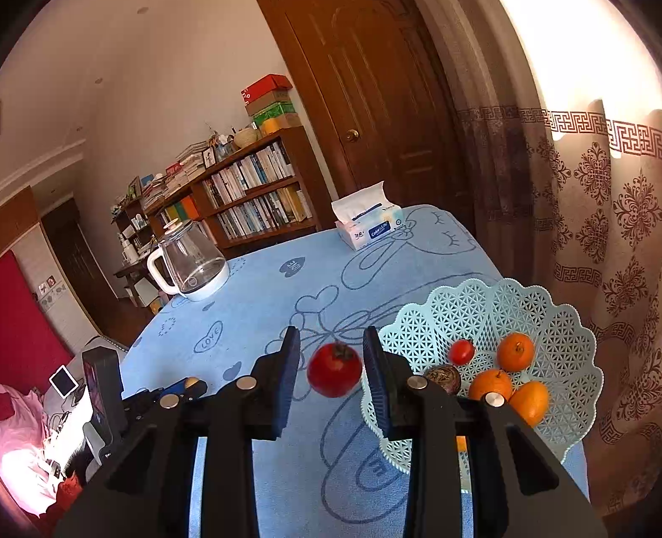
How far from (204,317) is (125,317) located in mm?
3743

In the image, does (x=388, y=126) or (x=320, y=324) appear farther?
(x=388, y=126)

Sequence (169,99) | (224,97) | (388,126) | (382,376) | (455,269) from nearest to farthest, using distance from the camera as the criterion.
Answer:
(382,376) → (455,269) → (388,126) → (224,97) → (169,99)

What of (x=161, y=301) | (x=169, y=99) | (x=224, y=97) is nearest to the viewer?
(x=224, y=97)

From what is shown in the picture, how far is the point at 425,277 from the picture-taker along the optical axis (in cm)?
36.6

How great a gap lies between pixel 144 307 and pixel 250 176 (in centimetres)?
282.9

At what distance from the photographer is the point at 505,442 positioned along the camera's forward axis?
0.047 metres

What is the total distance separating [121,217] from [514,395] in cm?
344.7

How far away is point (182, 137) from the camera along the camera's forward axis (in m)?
1.558

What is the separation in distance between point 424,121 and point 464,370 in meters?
1.269

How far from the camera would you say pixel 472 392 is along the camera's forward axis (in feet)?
0.573

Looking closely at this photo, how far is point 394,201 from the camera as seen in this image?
1.396 metres

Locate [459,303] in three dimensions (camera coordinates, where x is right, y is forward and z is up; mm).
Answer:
(139, 254, -37)

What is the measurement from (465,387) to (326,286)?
28.8 centimetres

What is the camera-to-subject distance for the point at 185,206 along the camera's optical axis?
1.769 meters

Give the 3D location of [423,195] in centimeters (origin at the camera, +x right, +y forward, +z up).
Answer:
(50.6, 131.3, 40.1)

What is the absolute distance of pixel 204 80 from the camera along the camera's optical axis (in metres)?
1.261

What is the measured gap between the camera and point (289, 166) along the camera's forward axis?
1.304 meters

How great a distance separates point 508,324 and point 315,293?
1.000 feet

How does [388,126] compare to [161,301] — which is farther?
[161,301]

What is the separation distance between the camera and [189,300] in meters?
0.599

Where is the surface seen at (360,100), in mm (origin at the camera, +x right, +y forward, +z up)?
(158, 1142, 882)

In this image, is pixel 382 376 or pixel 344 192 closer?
pixel 382 376
